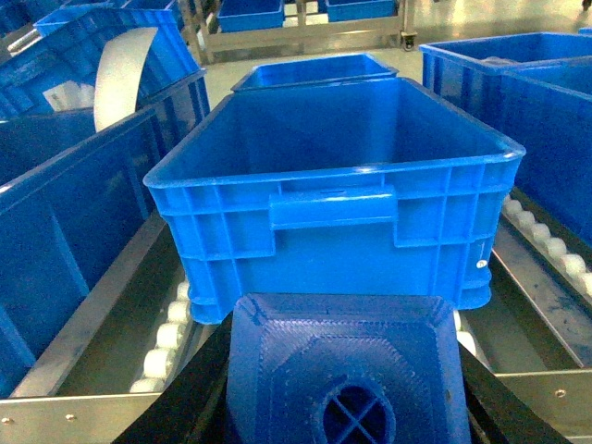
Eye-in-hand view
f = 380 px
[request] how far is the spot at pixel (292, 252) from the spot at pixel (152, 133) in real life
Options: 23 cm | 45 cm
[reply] 45 cm
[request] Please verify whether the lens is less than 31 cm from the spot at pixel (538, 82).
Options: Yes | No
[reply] No
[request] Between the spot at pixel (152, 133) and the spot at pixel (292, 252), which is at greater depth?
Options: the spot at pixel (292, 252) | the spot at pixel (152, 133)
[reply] the spot at pixel (152, 133)
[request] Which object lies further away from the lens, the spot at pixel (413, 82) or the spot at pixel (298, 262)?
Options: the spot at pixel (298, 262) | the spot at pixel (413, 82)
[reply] the spot at pixel (413, 82)
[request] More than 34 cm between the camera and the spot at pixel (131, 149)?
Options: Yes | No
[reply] Yes
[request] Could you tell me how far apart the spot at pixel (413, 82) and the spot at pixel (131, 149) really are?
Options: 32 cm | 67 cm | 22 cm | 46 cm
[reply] 46 cm
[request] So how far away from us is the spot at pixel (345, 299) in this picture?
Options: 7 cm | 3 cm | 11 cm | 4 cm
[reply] 7 cm
